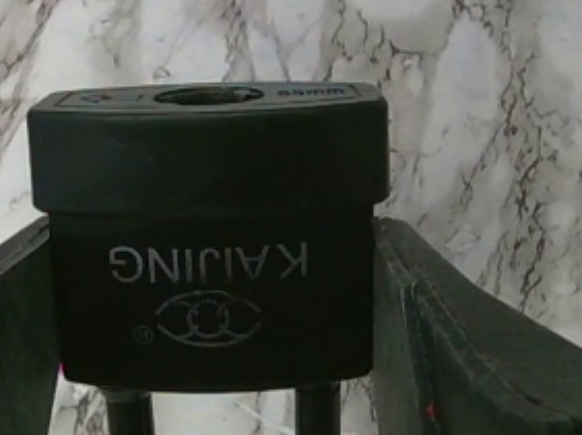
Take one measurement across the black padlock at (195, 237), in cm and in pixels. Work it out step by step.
Physical size ~ 5.0 cm
Endpoints: (51, 242), (373, 233)
Size in the image = sqrt((373 - 51)**2 + (242 - 233)**2) = 322 px
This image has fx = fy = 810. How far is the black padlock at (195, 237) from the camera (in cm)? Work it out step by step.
Distance from the camera = focal length * physical size / size in the image = 810 * 5.0 / 322 = 12.6 cm
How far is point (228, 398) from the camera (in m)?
0.28
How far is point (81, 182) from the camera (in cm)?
12.3
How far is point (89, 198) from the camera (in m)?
0.12
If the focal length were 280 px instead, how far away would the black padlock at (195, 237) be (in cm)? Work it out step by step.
Distance from the camera = focal length * physical size / size in the image = 280 * 5.0 / 322 = 4.3 cm
